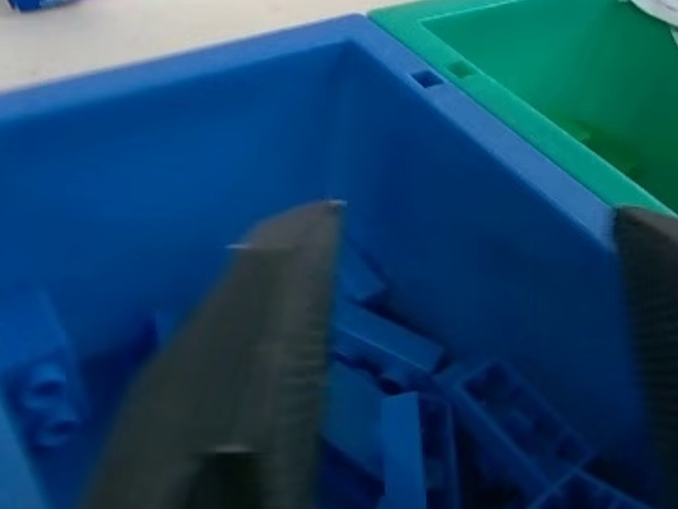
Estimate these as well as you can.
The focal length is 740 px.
Tell me the distance from the viewpoint to the spot at pixel 483,96. Tell me briefly.
The depth is 6.8 inches.

What is the depth value of the spot at pixel 42,98? Tell me briefly.
The camera is 6.0 inches from the spot at pixel 42,98.

Nearer to camera: the spot at pixel 250,367, or the spot at pixel 513,121? Tell me briefly.
It looks like the spot at pixel 250,367 is nearer.

quick check: the spot at pixel 248,355 or the spot at pixel 327,38 closer to cam? Tell me briefly.
The spot at pixel 248,355.

the depth at the spot at pixel 17,36? Tell me briefly.
Roughly 12.6 inches from the viewpoint.

Please give distance of the spot at pixel 42,98 from the spot at pixel 248,355. Tell me briefly.
Approximately 4.1 inches.

need distance the spot at pixel 483,96 to the spot at pixel 327,38
Tell me briefly.
Roughly 1.6 inches.

